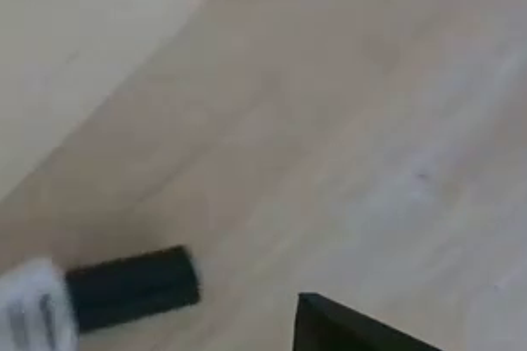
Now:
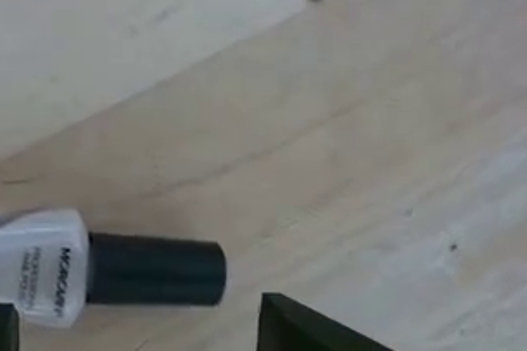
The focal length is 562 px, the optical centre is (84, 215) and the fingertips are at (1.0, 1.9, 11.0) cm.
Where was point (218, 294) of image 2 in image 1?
[196, 292]
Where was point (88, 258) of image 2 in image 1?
[69, 296]
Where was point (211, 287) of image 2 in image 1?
[189, 287]
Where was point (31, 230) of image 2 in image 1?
[10, 287]
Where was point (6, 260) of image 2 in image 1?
out of view
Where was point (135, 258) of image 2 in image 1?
[112, 282]
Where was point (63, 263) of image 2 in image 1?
[45, 308]
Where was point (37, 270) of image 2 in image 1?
[24, 321]
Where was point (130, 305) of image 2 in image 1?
[120, 325]
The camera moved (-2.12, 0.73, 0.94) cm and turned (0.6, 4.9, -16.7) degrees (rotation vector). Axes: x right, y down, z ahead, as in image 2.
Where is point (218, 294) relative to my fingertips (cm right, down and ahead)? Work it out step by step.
In image 1: (196, 292)
Lens distortion: small
With the camera's turn undone = (196, 292) rotated by (-0.6, -4.9, 16.7) degrees = (120, 319)
Parallax in x = 120 - 218 = -98 px
Pixels from centre = 120 - 84 = 36 px
Depth = (focal length * move right - pixels from centre * move ahead) / parallax = (562 * (-2.12) - 36 * 0.94) / (-98) = (-1191.44 - 33.84) / (-98) = -1225.28 / (-98) = 12.5 cm
Right of the camera = (x - centre x) * depth / focal length = (218 - 84) * 12.5 / 562 = 3.0 cm
Down from the camera = (y - centre y) * depth / focal length = (294 - 215) * 12.5 / 562 = 1.8 cm
Offset = (right, down, depth) - fingertips = (3.0, 1.8, 12.5) - (1.0, 1.9, 11.0) = (2.0, -0.1, 1.5) cm
If I closed now, would that point be between the fingertips? maybe
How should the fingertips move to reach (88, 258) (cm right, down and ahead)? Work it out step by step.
In image 1: (69, 296)
Lens distortion: small
With the camera's turn undone = (69, 296) rotated by (-0.6, -4.9, 16.7) degrees = (-2, 288)
Parallax in x = -2 - 88 = -90 px
Pixels from centre = -2 - 84 = -86 px
Depth = (focal length * move right - pixels from centre * move ahead) / parallax = (562 * (-2.12) - (-86) * 0.94) / (-90) = (-1191.44 - (-80.84)) / (-90) = -1110.6 / (-90) = 12.3 cm
Right of the camera = (x - centre x) * depth / focal length = (88 - 84) * 12.3 / 562 = 0.1 cm
Down from the camera = (y - centre y) * depth / focal length = (258 - 215) * 12.3 / 562 = 0.9 cm
Offset = (right, down, depth) - fingertips = (0.1, 0.9, 12.3) - (1.0, 1.9, 11.0) = (-0.9, -1.0, 1.3) cm
If I closed now, would that point be between the fingertips? no
